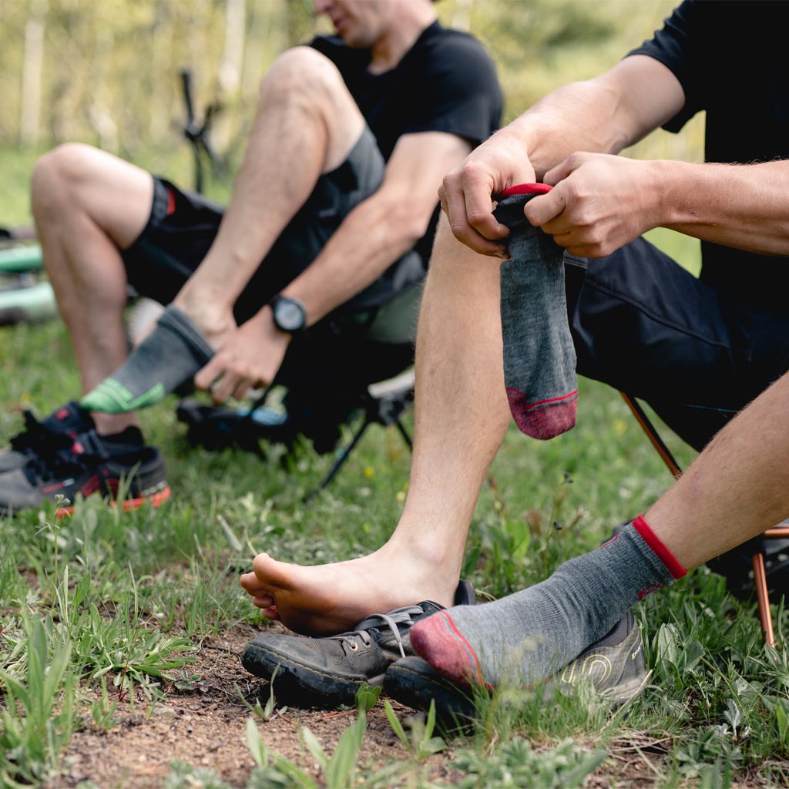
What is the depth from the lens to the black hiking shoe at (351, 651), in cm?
140.6
